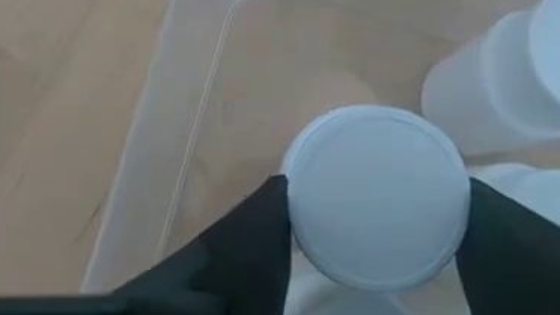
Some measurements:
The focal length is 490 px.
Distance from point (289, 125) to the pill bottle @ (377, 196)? Estimated: 3.6 inches.
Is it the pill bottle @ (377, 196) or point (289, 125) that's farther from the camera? Point (289, 125), I'd say.
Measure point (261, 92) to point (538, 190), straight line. Best guess: 4.1 inches.
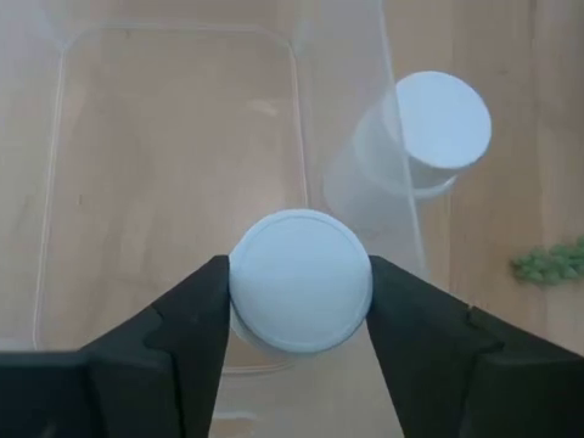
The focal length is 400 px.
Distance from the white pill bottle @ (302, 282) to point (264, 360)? Estimated: 3.2 inches.
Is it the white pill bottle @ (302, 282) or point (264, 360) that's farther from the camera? Point (264, 360), I'd say.
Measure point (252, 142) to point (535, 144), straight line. Best guess: 6.0 inches.
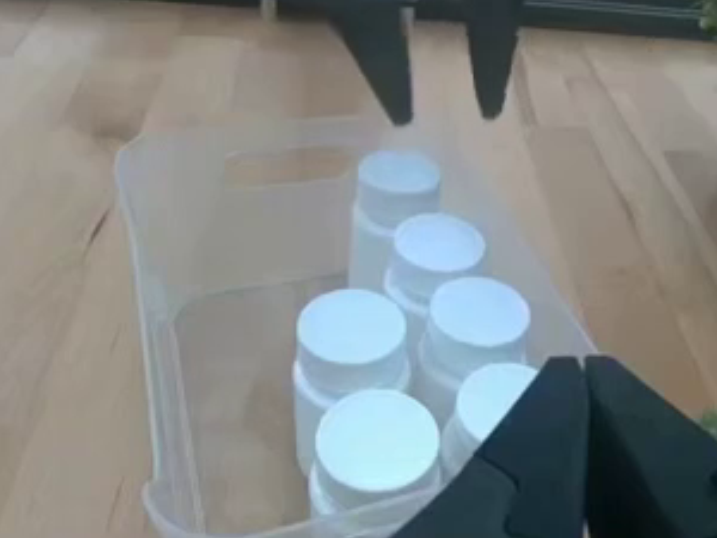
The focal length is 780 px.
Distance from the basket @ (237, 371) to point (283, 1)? Estimated: 15.2 inches.
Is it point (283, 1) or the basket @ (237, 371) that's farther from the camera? Point (283, 1), I'd say.
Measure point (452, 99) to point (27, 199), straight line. Best guess: 10.7 inches.
